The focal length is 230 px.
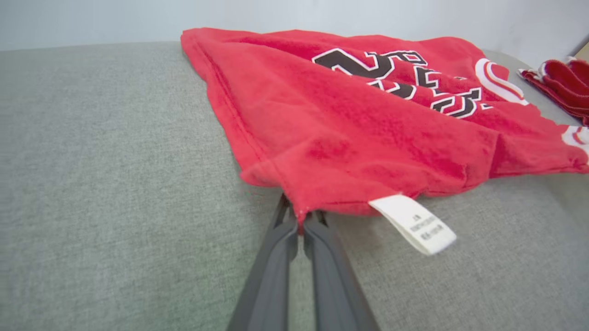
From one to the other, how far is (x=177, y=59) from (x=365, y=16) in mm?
479

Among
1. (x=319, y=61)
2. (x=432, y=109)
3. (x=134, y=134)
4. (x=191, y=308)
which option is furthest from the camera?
(x=319, y=61)

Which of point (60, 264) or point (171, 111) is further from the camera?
point (171, 111)

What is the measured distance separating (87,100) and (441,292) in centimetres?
28.1

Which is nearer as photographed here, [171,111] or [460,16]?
[171,111]

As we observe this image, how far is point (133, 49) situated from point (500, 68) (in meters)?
0.429

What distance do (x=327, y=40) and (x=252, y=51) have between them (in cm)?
11.0

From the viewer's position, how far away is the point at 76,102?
0.167 metres

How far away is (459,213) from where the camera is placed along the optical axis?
0.519 ft

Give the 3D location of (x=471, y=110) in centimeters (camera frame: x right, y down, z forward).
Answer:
(15.8, -5.8, 19.8)

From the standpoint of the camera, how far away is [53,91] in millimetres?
174

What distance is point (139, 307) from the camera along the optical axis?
0.320 ft

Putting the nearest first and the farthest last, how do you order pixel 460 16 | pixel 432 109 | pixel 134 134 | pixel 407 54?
pixel 134 134 → pixel 432 109 → pixel 407 54 → pixel 460 16

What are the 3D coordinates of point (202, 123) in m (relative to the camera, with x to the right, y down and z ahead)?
(-0.069, -0.038, 0.168)

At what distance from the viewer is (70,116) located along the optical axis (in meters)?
0.157

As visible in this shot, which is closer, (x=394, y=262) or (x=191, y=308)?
(x=191, y=308)

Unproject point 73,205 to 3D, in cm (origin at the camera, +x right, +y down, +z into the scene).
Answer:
(-12.1, 1.7, 11.8)

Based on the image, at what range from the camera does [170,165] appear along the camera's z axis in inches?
5.58

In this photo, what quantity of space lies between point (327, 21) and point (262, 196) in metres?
0.519

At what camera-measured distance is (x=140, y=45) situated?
0.794 feet

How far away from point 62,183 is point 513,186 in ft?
1.065

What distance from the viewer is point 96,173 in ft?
0.432

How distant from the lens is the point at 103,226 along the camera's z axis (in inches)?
4.50
